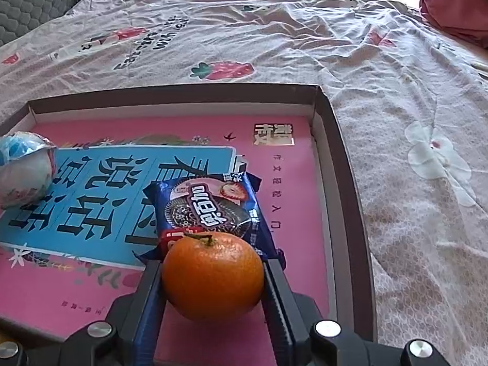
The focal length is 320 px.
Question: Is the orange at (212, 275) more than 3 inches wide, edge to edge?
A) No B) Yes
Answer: A

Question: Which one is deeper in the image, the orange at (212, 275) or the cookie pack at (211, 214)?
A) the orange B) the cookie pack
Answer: B

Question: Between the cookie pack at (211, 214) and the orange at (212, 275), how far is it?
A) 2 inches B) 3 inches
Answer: A

